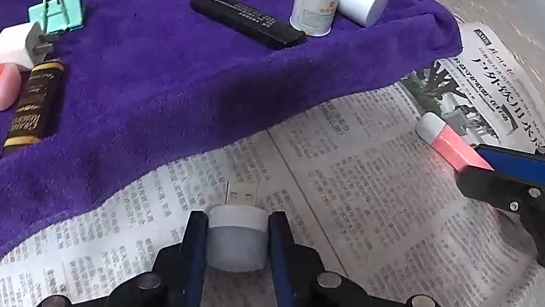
Q: Swinging the camera left or right: which one points it more at the towel at pixel (149, 73)?
A: left
Q: If the white USB plug at pixel (236, 239) were picked up and set down right beside the black stick at pixel (247, 20), would it have moved mostly toward the camera or away from the camera?
A: away from the camera
Q: Which would a lidar pulse from the camera bounce back from sooner: the white USB plug at pixel (236, 239) or the black stick at pixel (247, 20)?
A: the white USB plug
